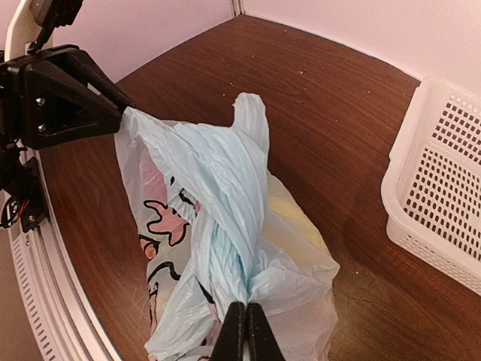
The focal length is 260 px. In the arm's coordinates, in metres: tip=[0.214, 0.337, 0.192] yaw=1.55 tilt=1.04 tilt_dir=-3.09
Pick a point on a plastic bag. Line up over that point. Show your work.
Plastic bag: at (206, 171)
Spot straight below the gripper: (271, 329)
Offset right in the image: about -0.015 m
Offset up in the image: about 0.060 m
Image right, in the arm's axes = (cos(yaw), sin(yaw)) = (cos(1.55), sin(1.55)) = (0.021, 1.000)
Image up, in the arm's axes = (-sin(yaw), cos(yaw)) = (-1.000, 0.021)
Move = offset right * image right + offset up * image up = -0.015 * (0.021, 1.000) + 0.060 * (-1.000, 0.021) = (-0.060, -0.014) m
Goal = tip + move = (0.214, 0.337) + (-0.060, -0.014) = (0.154, 0.323) m
Distance to move = sqrt((-0.060)^2 + (-0.014)^2) = 0.062 m
Lined up already (within 0.02 m)? 0.062 >= 0.02, so no
